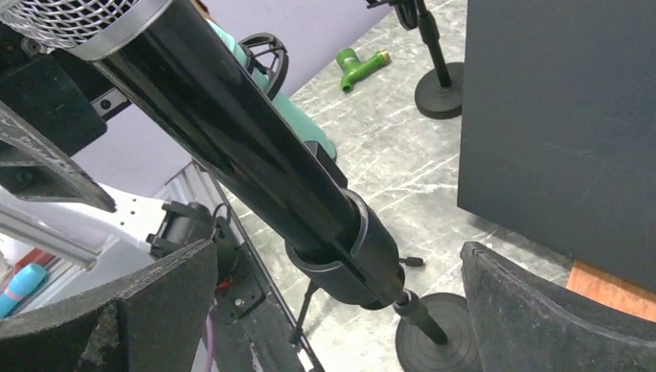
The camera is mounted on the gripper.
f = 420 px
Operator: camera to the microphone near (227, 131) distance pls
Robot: 14.4 cm
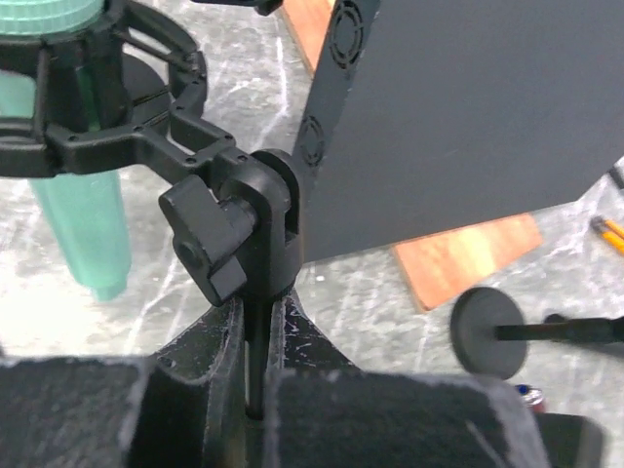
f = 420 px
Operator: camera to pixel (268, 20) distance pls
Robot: 49.0 cm
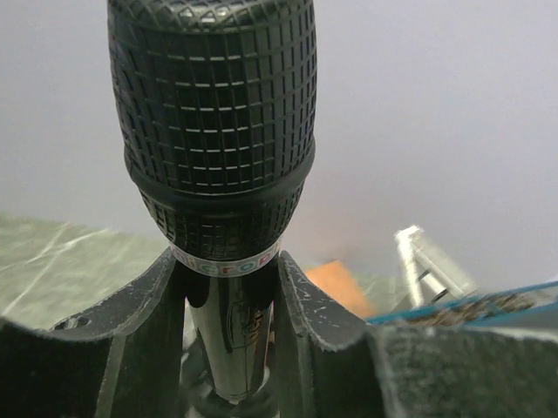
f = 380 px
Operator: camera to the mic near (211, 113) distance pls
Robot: 6.9 cm
